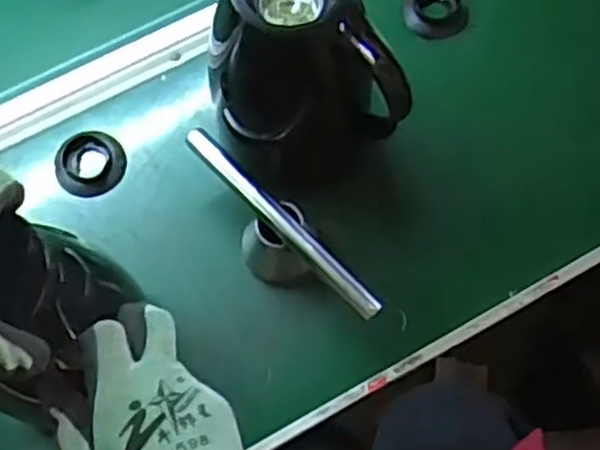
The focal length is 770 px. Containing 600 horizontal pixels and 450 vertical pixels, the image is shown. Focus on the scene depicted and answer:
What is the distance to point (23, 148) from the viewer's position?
0.653 meters

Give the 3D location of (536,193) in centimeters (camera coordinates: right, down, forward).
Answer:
(20.2, -2.7, 65.8)

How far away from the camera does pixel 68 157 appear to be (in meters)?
0.657

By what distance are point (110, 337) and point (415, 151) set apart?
1.181 ft

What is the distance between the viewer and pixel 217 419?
0.415 m

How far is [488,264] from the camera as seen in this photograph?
0.640 meters

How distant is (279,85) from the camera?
54.2 centimetres

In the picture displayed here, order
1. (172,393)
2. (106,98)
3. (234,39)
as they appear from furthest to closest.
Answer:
(106,98), (234,39), (172,393)

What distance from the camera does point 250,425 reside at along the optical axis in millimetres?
620

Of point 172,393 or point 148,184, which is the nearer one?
point 172,393

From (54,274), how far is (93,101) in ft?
0.912

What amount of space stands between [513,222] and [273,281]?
208 millimetres

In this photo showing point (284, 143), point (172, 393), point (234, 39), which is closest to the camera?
point (172, 393)

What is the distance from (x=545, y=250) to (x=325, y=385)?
0.212 metres

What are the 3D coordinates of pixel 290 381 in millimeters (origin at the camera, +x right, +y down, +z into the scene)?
(-8, 128, 626)

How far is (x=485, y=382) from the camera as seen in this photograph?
1550mm

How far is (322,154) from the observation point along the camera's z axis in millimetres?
615

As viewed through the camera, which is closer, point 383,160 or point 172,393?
point 172,393

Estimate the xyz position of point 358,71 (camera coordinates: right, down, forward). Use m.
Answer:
(0.038, -0.101, 0.506)

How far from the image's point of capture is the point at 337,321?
636mm

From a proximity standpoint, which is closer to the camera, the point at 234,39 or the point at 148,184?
the point at 234,39

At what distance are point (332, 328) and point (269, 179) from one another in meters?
0.134

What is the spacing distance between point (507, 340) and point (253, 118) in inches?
43.27
